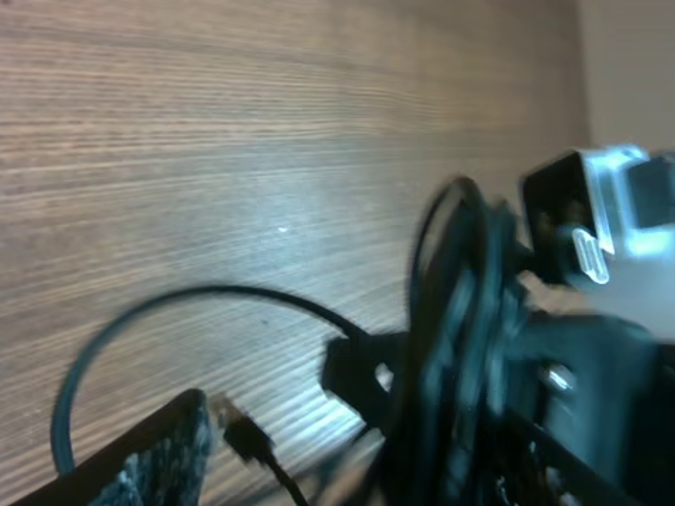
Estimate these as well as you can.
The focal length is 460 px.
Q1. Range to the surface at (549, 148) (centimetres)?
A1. approx. 61.0 cm

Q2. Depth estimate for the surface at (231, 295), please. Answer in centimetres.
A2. approx. 27.3 cm

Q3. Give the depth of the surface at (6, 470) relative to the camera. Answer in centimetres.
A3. approx. 19.6 cm

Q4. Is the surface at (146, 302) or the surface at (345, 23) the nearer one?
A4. the surface at (146, 302)

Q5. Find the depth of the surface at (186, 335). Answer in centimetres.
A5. approx. 25.3 cm

